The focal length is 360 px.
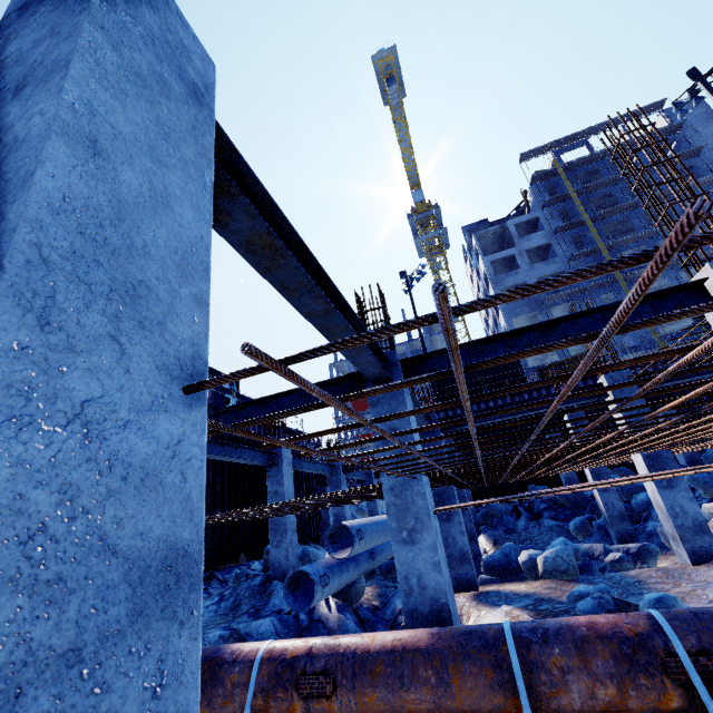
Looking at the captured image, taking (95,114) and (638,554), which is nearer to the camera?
(95,114)

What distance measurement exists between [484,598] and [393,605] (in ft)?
6.85

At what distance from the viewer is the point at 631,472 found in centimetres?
1759

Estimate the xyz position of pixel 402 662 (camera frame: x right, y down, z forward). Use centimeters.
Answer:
(45, 295, 344)

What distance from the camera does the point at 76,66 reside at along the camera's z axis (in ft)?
3.45

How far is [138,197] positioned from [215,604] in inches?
482

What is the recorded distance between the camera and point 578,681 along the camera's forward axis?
296cm

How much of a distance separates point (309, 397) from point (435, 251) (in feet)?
185

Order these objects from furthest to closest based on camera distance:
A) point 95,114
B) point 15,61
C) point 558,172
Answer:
point 558,172 > point 15,61 > point 95,114

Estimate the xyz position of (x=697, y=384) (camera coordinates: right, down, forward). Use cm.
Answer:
(210, 17, 220)

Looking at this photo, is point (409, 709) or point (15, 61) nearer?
point (15, 61)

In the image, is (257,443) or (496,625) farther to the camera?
(257,443)

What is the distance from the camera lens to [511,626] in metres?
3.44

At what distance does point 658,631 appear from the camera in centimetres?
300

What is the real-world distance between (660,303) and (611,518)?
1032 cm

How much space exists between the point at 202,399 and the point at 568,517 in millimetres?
19617

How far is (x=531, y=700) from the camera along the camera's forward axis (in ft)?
9.95

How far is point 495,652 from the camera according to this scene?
326 centimetres

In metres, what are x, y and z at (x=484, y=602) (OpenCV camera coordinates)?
(2.75, 5.31, 7.70)

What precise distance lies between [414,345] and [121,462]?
2787 inches

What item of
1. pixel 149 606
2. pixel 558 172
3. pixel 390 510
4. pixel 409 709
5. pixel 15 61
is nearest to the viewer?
pixel 149 606

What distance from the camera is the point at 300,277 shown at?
118 inches

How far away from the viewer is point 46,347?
0.77 m
